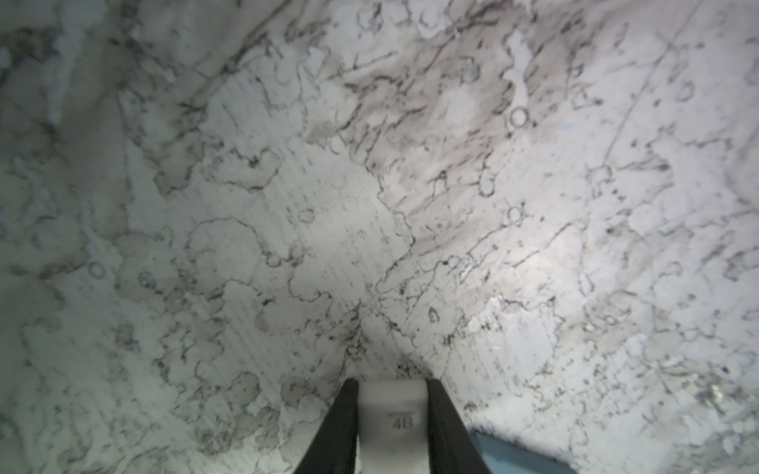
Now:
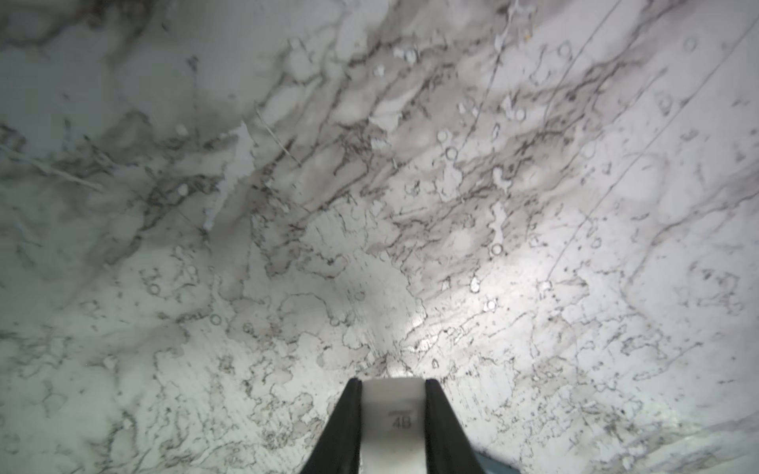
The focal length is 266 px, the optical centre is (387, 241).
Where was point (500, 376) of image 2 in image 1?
[534, 328]
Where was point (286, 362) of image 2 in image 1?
[211, 328]
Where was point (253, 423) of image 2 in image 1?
[180, 420]
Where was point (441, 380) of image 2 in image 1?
[445, 342]
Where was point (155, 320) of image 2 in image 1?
[10, 277]
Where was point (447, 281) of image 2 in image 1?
[442, 180]
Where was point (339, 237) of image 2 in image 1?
[262, 119]
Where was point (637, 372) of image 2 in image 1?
[749, 307]
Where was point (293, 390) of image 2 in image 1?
[229, 370]
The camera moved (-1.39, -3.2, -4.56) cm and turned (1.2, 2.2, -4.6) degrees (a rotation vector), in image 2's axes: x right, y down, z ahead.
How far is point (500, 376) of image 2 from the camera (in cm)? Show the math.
In image 1: (534, 328)
Lens distortion: small, but non-square pixels can throw off triangulation
Depth by eye ≈ 13.7 cm
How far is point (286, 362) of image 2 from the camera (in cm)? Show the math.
In image 1: (211, 328)
Lens distortion: small
Corrected for the turn = (211, 328) rotated by (-1.2, -2.2, 4.6) degrees = (188, 321)
Shift in x = 188 - 286 = -98 px
Pixels from centre = 188 - 387 = -199 px
Depth = (focal length · move right - pixels from centre · move ahead) / shift = (266 · (-1.39) - (-199) · (-4.56)) / (-98) = (-369.74 - 907.44) / (-98) = -1277.18 / (-98) = 13.0 cm
